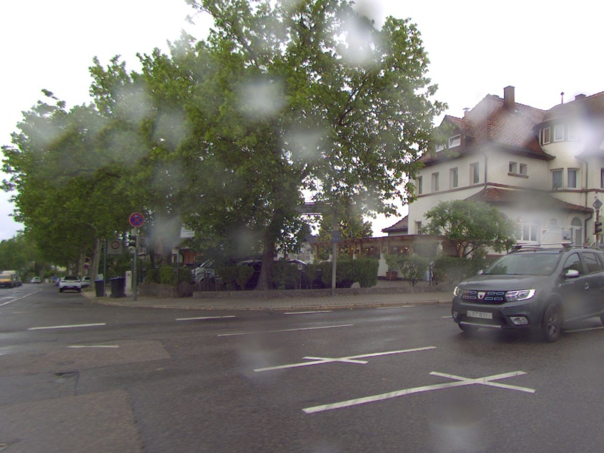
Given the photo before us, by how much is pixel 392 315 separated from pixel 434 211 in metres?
11.2

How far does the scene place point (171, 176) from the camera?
15766 mm

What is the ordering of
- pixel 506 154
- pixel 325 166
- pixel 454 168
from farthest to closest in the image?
pixel 454 168, pixel 506 154, pixel 325 166

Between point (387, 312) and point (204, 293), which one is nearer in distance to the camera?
point (387, 312)

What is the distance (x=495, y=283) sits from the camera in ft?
23.1

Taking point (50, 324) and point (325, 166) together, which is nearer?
point (50, 324)

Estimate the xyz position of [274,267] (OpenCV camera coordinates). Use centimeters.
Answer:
(-105, 155, 1740)

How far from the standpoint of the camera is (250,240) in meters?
17.5

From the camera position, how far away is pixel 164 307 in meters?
14.1

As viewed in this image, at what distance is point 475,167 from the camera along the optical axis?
30.6m

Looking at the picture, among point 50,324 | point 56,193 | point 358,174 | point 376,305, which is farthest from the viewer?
point 56,193

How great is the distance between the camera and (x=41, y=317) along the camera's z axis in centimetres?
1185

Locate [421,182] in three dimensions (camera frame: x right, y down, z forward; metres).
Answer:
(9.58, -3.36, 35.11)

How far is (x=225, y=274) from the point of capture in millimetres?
18163

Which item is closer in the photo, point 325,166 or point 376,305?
point 376,305

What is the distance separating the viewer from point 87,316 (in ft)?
38.5

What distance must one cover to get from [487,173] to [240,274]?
19227mm

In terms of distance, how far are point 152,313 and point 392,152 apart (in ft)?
31.7

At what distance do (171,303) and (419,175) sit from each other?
24732 mm

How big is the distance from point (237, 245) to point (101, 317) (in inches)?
270

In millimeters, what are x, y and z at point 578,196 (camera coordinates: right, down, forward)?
(19584, -2071, 30192)

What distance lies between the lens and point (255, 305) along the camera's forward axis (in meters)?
14.7

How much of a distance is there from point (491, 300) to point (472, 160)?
25.6 m
